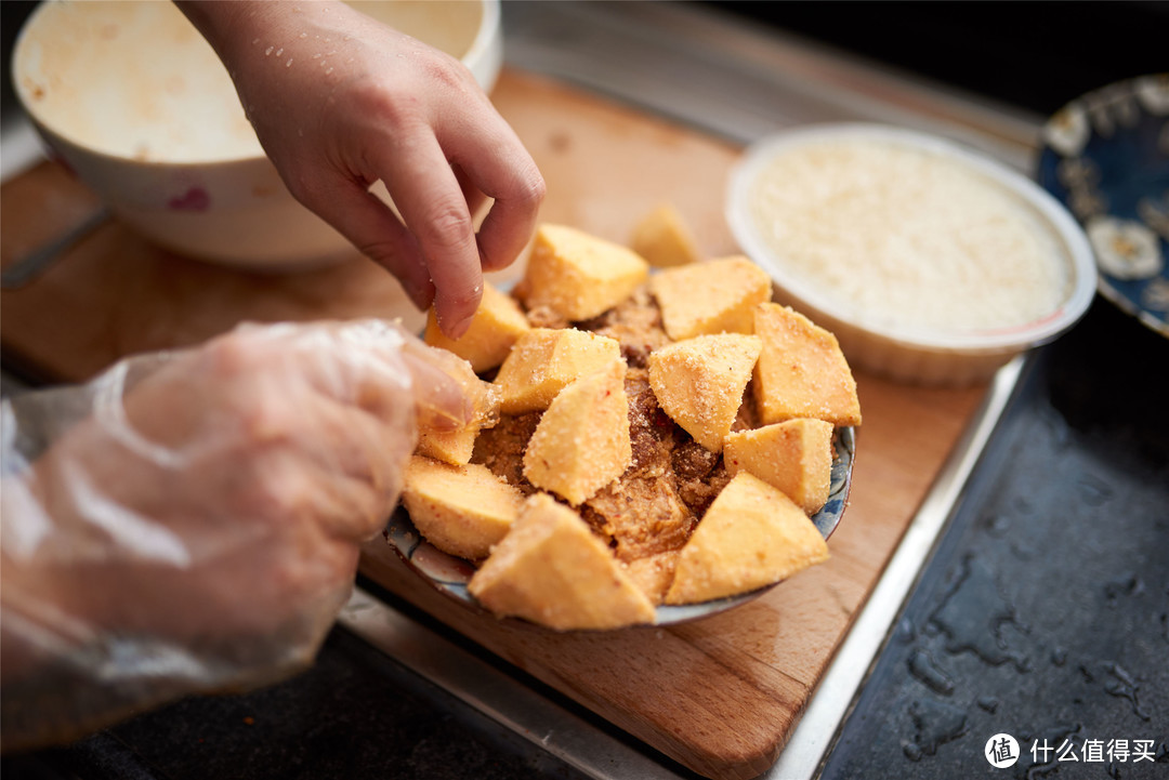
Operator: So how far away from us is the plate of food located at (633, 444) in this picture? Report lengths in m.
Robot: 0.366 metres
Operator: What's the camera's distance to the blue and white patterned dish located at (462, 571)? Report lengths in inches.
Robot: 13.5 inches
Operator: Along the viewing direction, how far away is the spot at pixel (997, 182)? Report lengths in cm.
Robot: 54.6 centimetres
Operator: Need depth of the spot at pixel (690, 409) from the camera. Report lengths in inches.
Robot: 14.4 inches
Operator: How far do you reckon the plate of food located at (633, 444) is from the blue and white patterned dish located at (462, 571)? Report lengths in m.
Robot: 0.076 metres
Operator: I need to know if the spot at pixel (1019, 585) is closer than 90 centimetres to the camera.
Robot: Yes
